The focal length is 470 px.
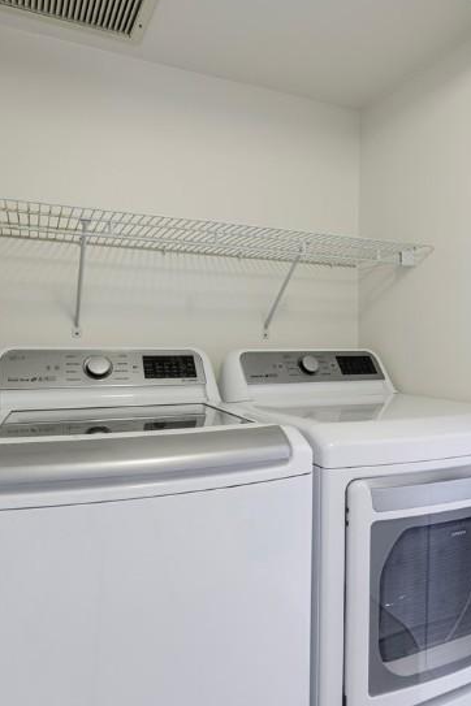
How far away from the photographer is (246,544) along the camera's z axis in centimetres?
106

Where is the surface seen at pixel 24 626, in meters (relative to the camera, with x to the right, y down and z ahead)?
(-0.40, 0.52, 0.89)

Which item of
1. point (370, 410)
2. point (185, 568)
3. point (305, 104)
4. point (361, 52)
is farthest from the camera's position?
point (305, 104)

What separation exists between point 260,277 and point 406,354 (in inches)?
28.8

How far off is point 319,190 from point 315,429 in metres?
1.49

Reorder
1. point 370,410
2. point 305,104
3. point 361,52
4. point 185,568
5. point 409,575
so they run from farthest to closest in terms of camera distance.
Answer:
point 305,104
point 361,52
point 370,410
point 409,575
point 185,568

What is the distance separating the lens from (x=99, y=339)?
6.19 ft

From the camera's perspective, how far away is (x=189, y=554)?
1.00 m

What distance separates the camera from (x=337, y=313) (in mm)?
2352

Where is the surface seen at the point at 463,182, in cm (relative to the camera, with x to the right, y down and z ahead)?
(85, -64, 175)

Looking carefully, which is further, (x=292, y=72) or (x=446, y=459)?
(x=292, y=72)

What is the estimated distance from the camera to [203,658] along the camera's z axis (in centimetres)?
103

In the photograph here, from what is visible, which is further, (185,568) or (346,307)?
(346,307)

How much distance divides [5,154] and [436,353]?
1833mm

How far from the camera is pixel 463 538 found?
4.36ft

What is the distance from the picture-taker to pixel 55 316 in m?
1.81

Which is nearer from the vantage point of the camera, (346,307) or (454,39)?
(454,39)

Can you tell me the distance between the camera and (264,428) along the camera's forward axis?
1.14m

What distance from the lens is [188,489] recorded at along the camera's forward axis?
1002 millimetres

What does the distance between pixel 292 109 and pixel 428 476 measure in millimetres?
1801

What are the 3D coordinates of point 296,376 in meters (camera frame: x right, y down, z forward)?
(0.24, 0.09, 1.89)

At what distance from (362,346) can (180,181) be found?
1.18 m

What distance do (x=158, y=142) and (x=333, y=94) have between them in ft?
2.97
